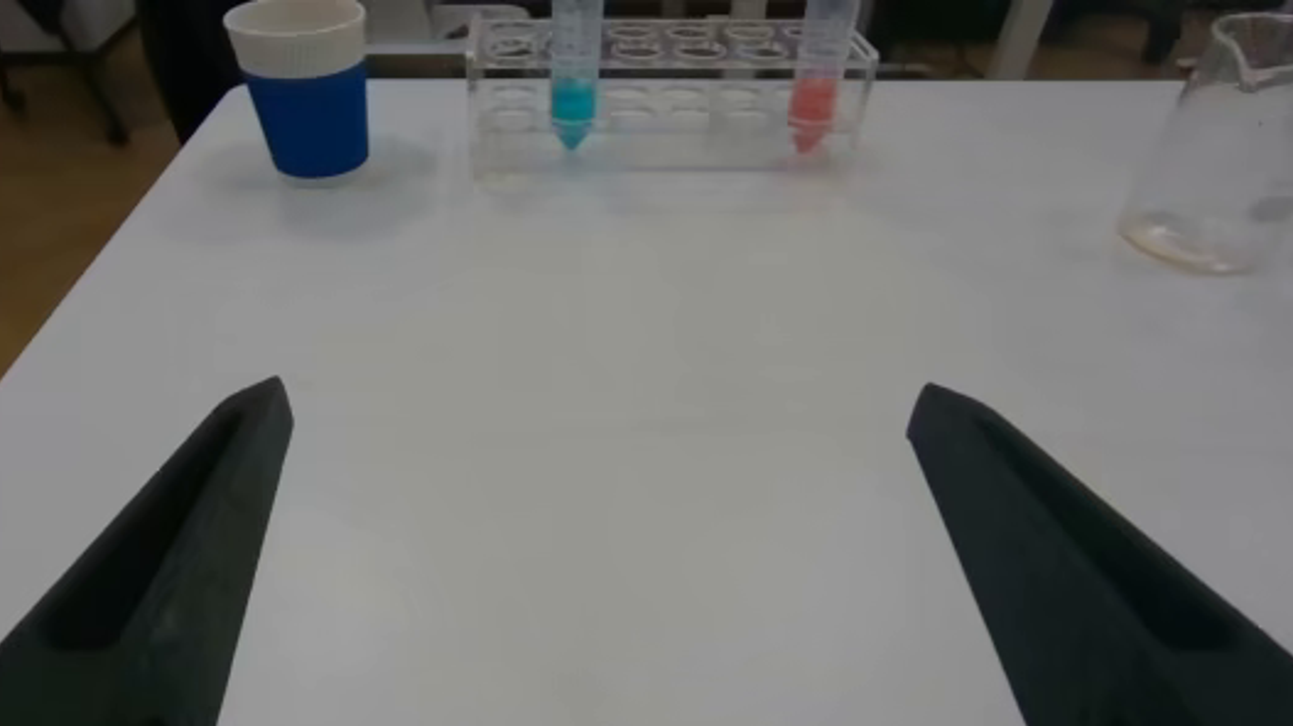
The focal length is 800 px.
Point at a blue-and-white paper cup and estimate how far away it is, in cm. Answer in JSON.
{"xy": [298, 38], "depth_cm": 41.4}
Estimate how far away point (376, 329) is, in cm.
38.0
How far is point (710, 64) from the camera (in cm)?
47.9
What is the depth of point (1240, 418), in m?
0.34
